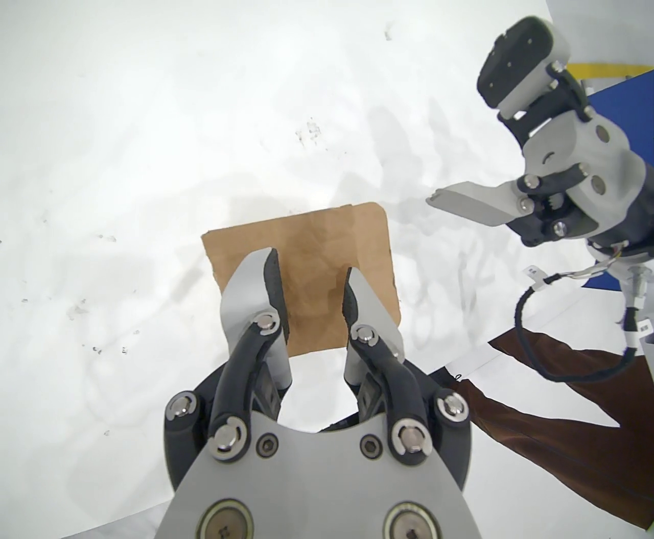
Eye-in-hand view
> What's the distance from my viewpoint to point (x=303, y=120), in inches?
8.7 inches
> please estimate depth for point (x=113, y=415)
Give it in inches.
7.8 inches
> Can you tell how far point (x=112, y=511) is from the camera, in inches?
8.0 inches
> Which is closer: point (x=201, y=486), point (x=97, y=426)?
point (x=201, y=486)
> Tell me the distance from the camera to point (x=149, y=422). Give it in inches.
8.1 inches
> Say the depth of point (x=207, y=67). Give it in inches.
7.7 inches
